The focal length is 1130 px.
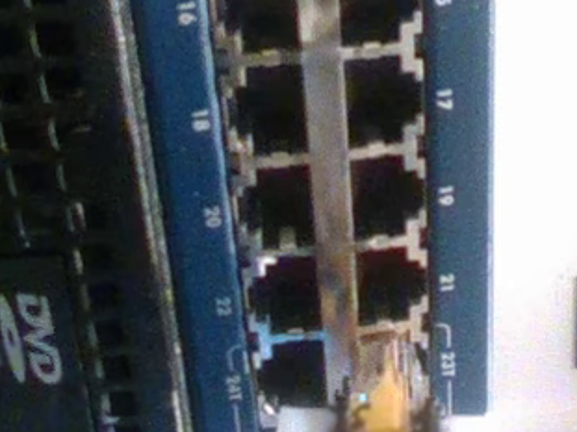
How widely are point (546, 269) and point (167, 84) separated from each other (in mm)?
5121

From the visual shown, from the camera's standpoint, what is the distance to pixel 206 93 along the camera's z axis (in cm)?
14.3

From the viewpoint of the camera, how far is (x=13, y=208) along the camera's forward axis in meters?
0.137

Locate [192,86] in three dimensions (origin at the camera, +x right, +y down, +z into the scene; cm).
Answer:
(-1.2, -1.6, 14.2)

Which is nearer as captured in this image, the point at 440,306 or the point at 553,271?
the point at 440,306

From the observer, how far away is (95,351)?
0.482 feet

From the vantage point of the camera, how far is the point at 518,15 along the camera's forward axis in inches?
165.19

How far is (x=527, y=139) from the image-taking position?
183.38 inches

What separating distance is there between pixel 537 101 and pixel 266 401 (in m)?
4.523

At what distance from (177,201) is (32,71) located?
2.8 cm

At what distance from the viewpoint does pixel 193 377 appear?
0.534 feet

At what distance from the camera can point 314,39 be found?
14.0 centimetres

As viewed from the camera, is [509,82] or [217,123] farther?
[509,82]

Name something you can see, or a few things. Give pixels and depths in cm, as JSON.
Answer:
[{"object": "DVD drive", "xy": [28, 340], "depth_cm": 14.6}, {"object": "blue switch", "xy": [457, 119], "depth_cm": 14.6}]

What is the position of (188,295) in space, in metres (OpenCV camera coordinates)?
(-0.014, 0.011, 0.156)

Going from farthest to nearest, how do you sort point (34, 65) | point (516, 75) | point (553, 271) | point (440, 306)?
point (553, 271), point (516, 75), point (440, 306), point (34, 65)

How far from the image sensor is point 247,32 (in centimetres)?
14.3

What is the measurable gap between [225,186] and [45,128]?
0.086 feet
